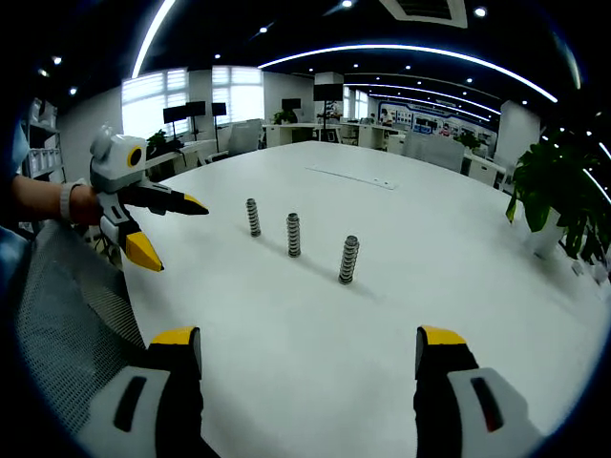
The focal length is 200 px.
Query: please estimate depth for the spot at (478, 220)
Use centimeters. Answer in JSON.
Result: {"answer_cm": 37.2}
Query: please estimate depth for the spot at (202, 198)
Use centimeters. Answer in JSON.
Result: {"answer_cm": 45.0}
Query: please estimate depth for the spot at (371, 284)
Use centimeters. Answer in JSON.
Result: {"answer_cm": 22.8}
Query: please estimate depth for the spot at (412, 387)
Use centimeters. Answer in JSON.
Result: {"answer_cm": 12.0}
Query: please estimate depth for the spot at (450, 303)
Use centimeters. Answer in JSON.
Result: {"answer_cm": 19.2}
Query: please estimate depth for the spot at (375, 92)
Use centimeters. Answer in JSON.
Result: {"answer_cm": 582.0}
